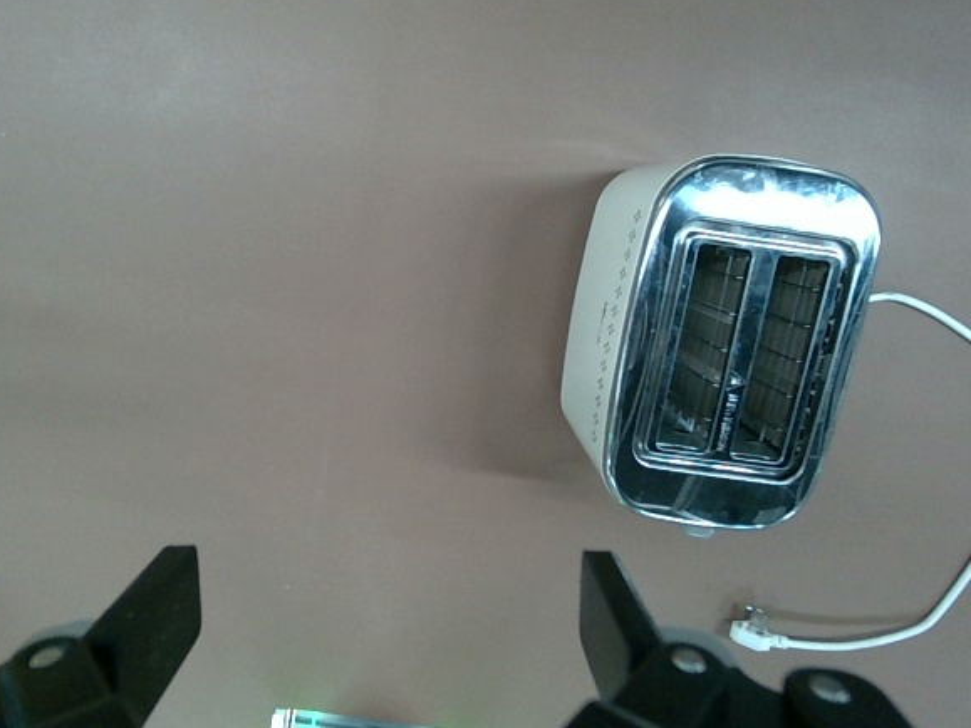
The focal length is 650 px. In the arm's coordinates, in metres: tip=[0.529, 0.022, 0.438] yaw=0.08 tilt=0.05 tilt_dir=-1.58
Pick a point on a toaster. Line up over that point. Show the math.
Toaster: at (726, 274)
Where the gripper would land: (424, 313)
Gap right in the image: about 0.208 m
Gap up in the image: about 0.046 m
Image right, in the arm's axes = (cos(yaw), sin(yaw)) = (cos(0.08), sin(0.08)) = (0.997, 0.080)
Image up, in the arm's axes = (-sin(yaw), cos(yaw)) = (-0.080, 0.997)
Move = gap right * image right + gap up * image up = 0.208 * (0.997, 0.080) + 0.046 * (-0.080, 0.997) = (0.204, 0.063) m
Goal = tip + move = (0.529, 0.022) + (0.204, 0.063) = (0.733, 0.085) m
Distance to move = sqrt(0.204^2 + 0.063^2) = 0.214 m
Lined up to begin with (within 0.02 m)? 0.214 >= 0.02, so no
